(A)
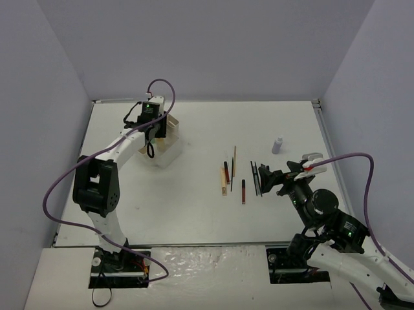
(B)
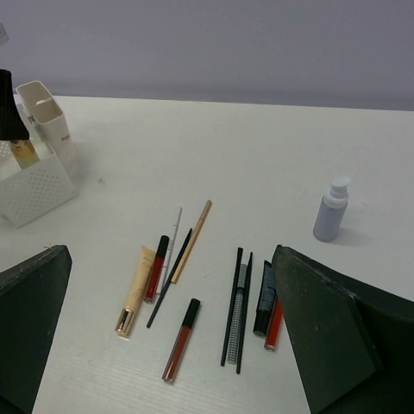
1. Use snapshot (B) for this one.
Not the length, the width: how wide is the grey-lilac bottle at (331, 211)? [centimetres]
3.0
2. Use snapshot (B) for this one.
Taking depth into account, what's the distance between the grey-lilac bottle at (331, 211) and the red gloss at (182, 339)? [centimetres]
24.6
